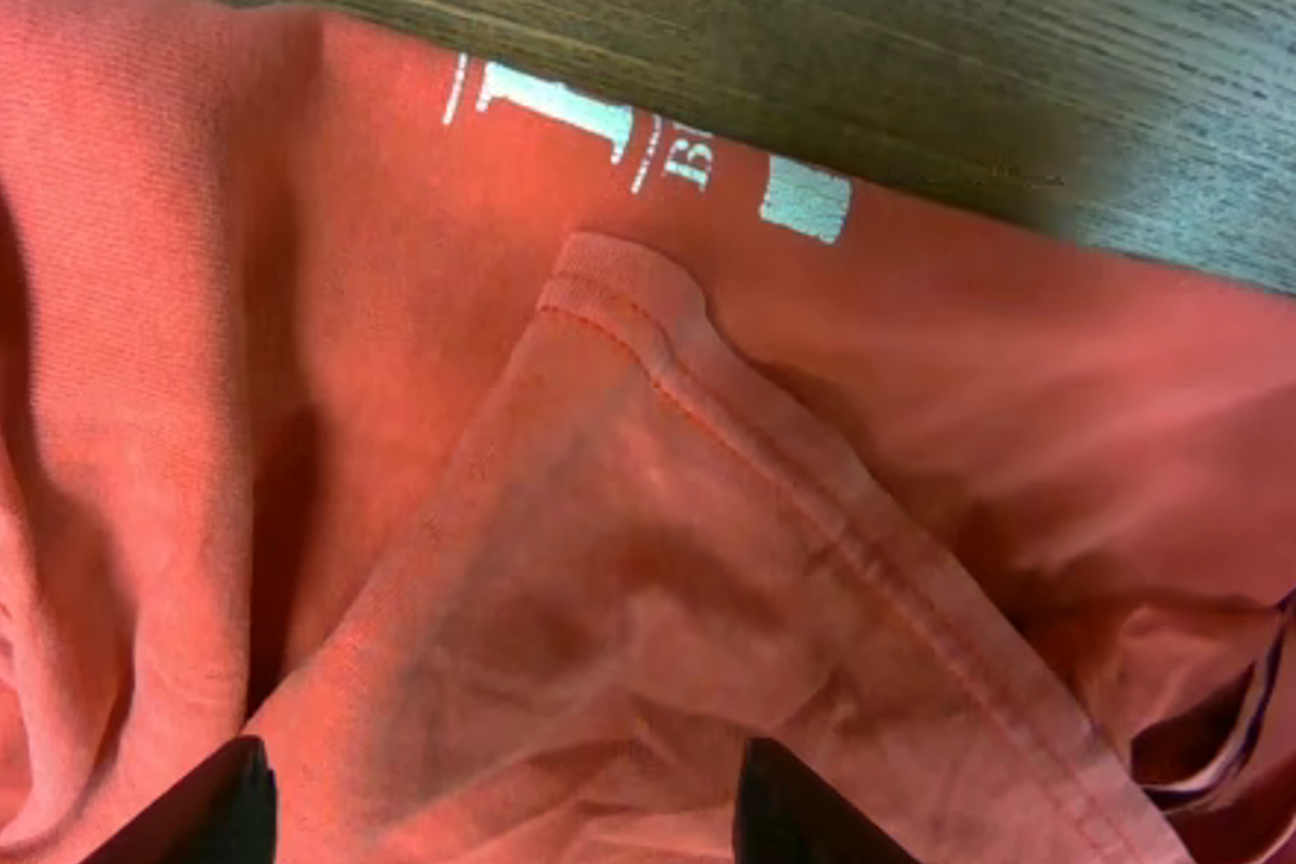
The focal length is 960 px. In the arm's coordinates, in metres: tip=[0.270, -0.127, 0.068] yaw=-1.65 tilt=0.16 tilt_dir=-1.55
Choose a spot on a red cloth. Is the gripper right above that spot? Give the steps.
Red cloth: at (389, 415)
Where the gripper would land: (452, 523)
Offset right in the picture ≈ -0.008 m
Offset up in the picture ≈ 0.011 m
Picture right, in the arm's axes = (cos(yaw), sin(yaw)) = (cos(-1.65), sin(-1.65)) = (-0.079, -0.997)
Picture up, in the arm's axes = (-sin(yaw), cos(yaw)) = (0.997, -0.079)
Move = offset right * picture right + offset up * picture up = -0.008 * (-0.079, -0.997) + 0.011 * (0.997, -0.079) = (0.012, 0.007) m
Target = tip + move = (0.270, -0.127) + (0.012, 0.007) = (0.282, -0.120) m
Length of the move = sqrt(0.012^2 + 0.007^2) = 0.014 m
Lined up (within 0.02 m)? 0.014 < 0.02, so yes
